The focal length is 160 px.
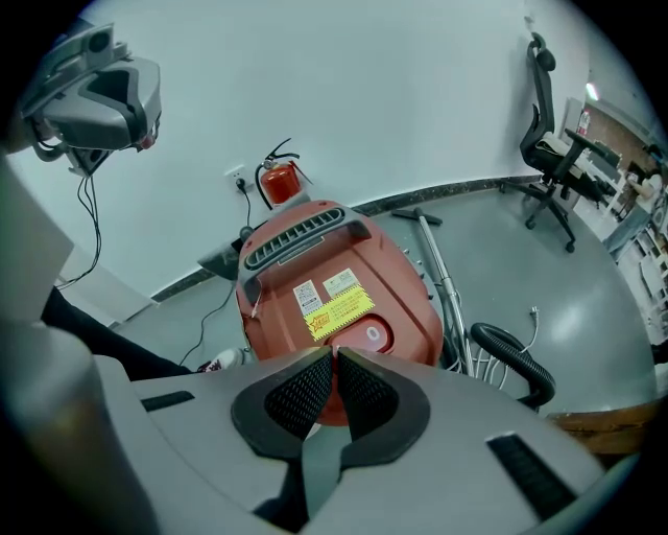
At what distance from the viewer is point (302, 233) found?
0.487ft

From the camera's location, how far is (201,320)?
707 millimetres

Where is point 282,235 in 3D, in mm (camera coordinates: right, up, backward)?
(-50, 32, -144)

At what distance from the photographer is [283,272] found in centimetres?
16.9

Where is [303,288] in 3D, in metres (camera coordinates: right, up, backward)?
(-0.031, -0.020, -0.156)

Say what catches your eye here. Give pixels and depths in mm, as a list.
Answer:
- yellow sticker (337, 310): 138 mm
- vacuum cleaner (402, 288): 141 mm

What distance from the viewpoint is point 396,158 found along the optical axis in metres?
0.60

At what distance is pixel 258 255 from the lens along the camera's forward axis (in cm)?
13.8

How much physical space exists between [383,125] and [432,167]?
0.36 meters

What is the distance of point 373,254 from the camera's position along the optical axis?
0.16 m

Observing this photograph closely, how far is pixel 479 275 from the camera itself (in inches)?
20.50

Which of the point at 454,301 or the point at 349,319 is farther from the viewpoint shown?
the point at 454,301

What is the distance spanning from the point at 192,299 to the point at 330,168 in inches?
43.26

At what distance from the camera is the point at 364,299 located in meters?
0.14

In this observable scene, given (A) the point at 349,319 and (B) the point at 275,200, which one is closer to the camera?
(A) the point at 349,319

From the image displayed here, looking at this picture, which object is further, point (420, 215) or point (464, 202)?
point (464, 202)

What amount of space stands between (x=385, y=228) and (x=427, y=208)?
30.2 cm

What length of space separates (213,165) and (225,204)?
0.17 metres
